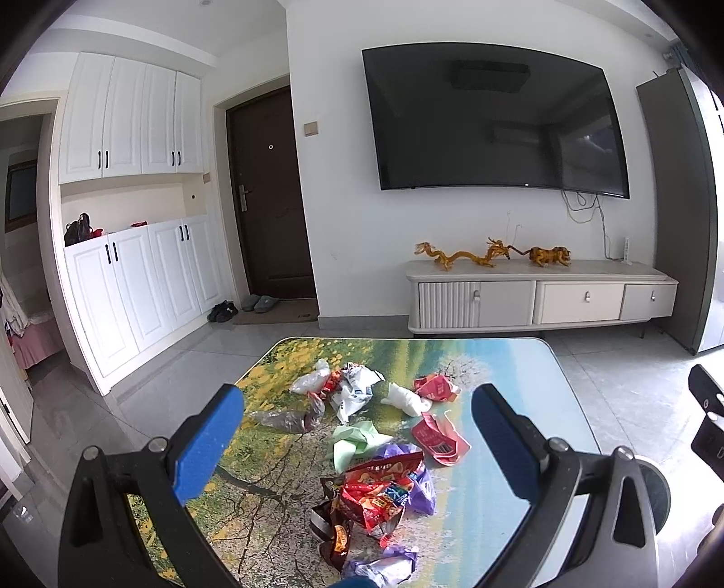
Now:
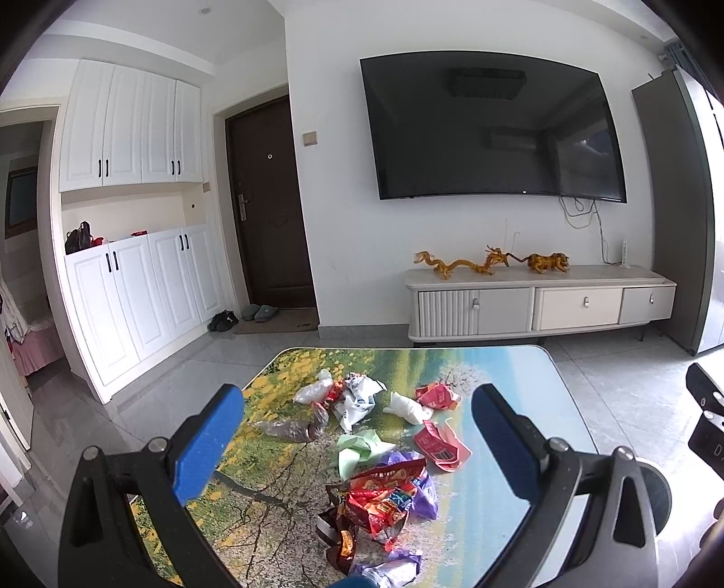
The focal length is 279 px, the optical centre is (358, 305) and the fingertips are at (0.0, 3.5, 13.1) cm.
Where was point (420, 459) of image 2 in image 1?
[418, 452]
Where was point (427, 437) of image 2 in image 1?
[426, 429]
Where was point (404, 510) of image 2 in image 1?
[400, 505]
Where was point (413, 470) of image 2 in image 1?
[410, 464]
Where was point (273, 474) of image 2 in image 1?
[267, 466]
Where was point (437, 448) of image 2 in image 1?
[435, 441]
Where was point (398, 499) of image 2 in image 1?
[394, 494]
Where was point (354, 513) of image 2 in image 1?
[348, 507]
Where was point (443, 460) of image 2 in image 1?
[441, 454]
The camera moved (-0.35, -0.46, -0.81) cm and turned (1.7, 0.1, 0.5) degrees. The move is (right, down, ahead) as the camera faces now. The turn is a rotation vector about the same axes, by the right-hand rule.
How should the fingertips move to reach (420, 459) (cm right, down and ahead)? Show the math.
Match in image 1: (418, 452)
Lens distortion: too large to triangulate
Depth: about 22.2 cm
Right of the camera: about 5.7 cm
Down from the camera: about 14.1 cm
Offset = (right, down, depth) - fingertips = (5.7, 14.1, 22.2) - (0.0, 3.5, 13.1) = (5.7, 10.6, 9.1) cm
Would the fingertips close on that exact spot? no
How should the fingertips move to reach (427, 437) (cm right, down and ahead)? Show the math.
Match in image 1: (426, 429)
Lens distortion: too large to triangulate
Depth: about 30.8 cm
Right of the camera: about 8.6 cm
Down from the camera: about 16.3 cm
Offset = (right, down, depth) - fingertips = (8.6, 16.3, 30.8) - (0.0, 3.5, 13.1) = (8.6, 12.8, 17.7) cm
Would the fingertips close on that exact spot? no
